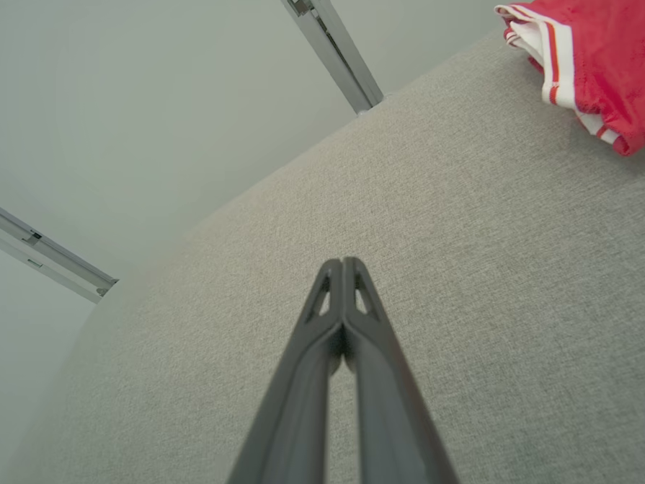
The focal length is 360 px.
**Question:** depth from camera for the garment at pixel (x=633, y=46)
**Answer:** 18.0 centimetres.

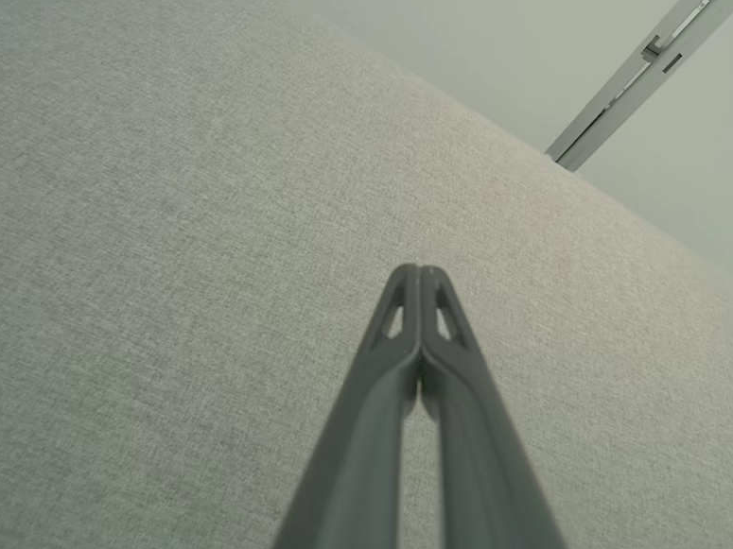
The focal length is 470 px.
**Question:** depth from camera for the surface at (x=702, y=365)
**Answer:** 34.6 centimetres.

